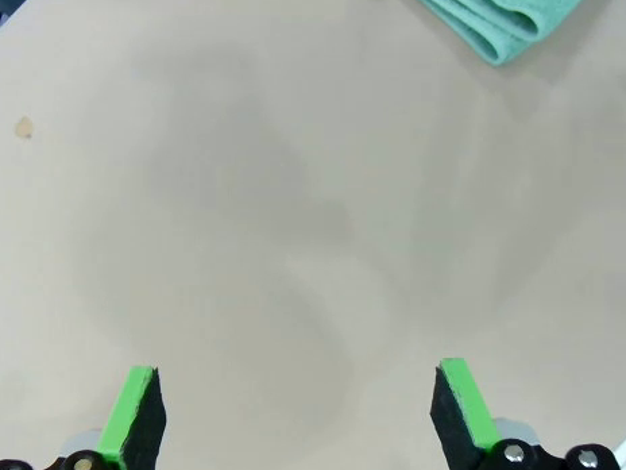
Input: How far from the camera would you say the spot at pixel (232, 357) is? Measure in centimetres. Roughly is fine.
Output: 32 cm
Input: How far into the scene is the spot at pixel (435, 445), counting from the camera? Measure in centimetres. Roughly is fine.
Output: 31 cm
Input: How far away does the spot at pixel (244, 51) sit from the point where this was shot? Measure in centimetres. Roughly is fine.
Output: 33 cm
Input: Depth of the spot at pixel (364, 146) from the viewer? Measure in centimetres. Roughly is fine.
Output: 32 cm
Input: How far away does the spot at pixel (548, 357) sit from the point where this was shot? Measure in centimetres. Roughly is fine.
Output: 31 cm
